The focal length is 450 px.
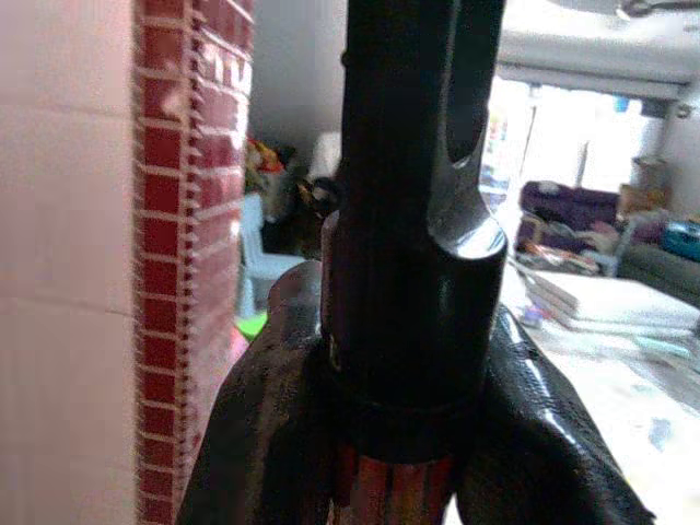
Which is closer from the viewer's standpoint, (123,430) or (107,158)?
(107,158)

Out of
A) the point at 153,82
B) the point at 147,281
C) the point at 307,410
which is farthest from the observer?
the point at 147,281

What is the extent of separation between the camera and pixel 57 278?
0.583m

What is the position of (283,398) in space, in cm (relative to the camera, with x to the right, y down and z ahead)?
(-0.9, 1.8, 5.8)

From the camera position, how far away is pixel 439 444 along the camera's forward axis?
62 millimetres

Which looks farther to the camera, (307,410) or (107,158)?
(107,158)

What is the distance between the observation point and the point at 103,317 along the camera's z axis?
588 millimetres

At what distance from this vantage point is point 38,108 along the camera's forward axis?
50.7cm

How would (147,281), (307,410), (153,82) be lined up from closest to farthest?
(307,410)
(153,82)
(147,281)

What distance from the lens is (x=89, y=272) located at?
0.574 m

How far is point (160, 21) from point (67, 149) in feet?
0.634

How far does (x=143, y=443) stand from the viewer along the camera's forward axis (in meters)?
0.626

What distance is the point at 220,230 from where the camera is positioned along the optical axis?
2.002 feet

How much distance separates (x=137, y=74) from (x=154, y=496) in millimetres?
571

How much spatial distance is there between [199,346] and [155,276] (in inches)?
4.73

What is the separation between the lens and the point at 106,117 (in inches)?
19.54

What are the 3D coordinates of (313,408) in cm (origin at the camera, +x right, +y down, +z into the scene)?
(-0.5, 1.9, 5.9)

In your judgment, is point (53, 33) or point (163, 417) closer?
point (53, 33)

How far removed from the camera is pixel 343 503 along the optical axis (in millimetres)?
71

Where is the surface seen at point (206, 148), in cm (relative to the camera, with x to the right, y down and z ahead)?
(-17.0, -13.1, 51.7)

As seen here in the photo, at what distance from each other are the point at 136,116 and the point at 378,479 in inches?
20.17

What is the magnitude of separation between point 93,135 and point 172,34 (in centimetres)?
15.3

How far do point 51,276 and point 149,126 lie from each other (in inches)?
10.32
